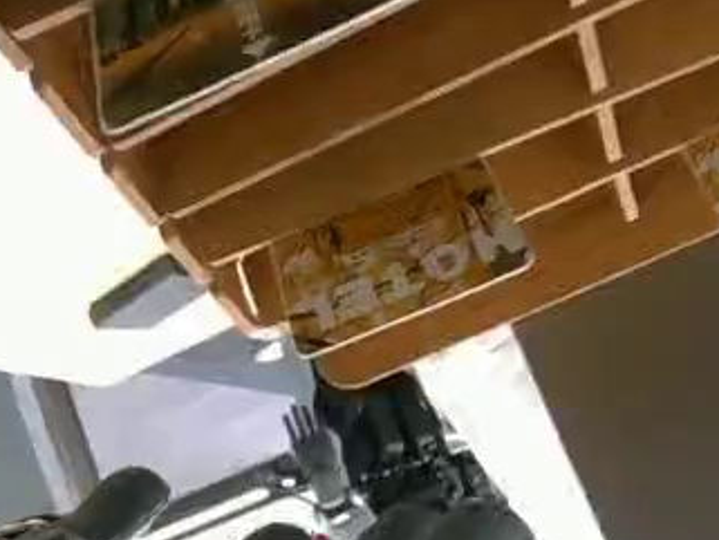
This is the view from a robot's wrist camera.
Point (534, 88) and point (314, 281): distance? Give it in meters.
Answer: About 0.068 meters.
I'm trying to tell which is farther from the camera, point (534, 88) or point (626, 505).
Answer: That's point (626, 505).
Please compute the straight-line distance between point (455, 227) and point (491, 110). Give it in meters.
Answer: I'd say 0.031 meters.
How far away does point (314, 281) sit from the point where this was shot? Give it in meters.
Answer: Point (314, 281) sits about 0.226 meters away.
